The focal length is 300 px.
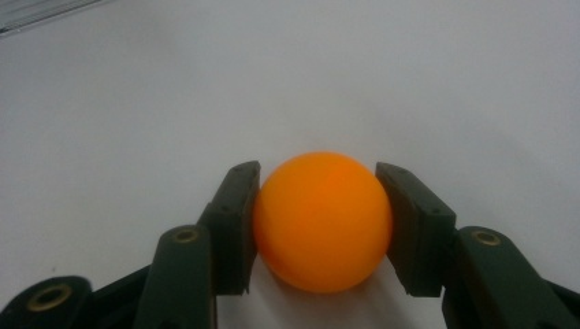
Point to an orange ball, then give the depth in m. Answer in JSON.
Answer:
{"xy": [322, 220], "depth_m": 0.066}

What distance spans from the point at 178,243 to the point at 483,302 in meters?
0.059

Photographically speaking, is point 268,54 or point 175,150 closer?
point 175,150

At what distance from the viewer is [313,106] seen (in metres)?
0.140

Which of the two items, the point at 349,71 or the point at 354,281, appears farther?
the point at 349,71

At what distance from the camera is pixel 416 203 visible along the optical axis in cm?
7.1

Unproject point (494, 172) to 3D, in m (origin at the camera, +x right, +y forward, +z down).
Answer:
(0.086, 0.123, 0.003)

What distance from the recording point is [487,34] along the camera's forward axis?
165 mm

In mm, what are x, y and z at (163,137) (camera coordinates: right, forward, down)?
(-56, 131, -12)

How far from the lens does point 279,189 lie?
0.242 feet

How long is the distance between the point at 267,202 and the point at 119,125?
3.82 inches

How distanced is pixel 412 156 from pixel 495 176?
1.35 inches

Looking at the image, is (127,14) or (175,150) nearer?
(175,150)

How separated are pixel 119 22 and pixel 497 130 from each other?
8.10 inches

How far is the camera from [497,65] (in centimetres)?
15.3

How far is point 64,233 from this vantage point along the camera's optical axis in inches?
4.33

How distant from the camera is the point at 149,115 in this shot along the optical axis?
0.449 ft

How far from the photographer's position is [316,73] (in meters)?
0.150
